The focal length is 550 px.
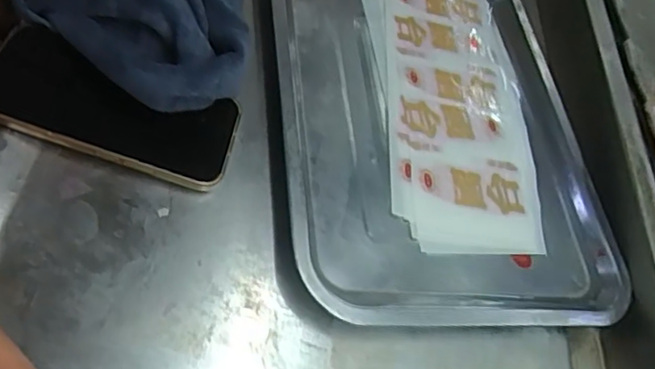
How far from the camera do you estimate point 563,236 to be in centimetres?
45.7

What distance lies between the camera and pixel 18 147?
1.059ft

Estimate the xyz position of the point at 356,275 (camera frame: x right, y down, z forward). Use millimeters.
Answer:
(17, 58, 370)

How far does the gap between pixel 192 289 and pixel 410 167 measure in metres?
0.191

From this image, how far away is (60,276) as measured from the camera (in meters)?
0.301

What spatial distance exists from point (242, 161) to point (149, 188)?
67 mm

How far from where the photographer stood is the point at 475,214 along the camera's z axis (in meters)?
0.432

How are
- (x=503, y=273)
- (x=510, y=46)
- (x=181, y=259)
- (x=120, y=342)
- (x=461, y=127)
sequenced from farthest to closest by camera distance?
(x=510, y=46) → (x=461, y=127) → (x=503, y=273) → (x=181, y=259) → (x=120, y=342)

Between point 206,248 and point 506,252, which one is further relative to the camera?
point 506,252

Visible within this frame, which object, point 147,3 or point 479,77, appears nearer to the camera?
point 147,3

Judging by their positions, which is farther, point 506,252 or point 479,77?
point 479,77

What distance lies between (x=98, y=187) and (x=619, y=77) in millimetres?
478

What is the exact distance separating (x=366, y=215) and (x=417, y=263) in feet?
0.153

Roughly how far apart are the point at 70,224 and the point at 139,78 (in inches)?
3.73

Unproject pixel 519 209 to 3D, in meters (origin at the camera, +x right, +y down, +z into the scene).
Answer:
(0.147, 0.018, 0.451)

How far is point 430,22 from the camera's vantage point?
522mm

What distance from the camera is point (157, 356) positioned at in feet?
0.996

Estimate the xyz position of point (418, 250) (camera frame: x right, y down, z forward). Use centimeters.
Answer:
(6.2, 4.5, 40.2)

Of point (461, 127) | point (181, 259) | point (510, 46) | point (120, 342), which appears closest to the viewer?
point (120, 342)

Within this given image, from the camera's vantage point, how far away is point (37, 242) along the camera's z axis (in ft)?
0.996

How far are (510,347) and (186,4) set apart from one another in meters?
0.317

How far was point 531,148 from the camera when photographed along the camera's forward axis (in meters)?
0.488

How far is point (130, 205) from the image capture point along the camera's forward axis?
33.2cm
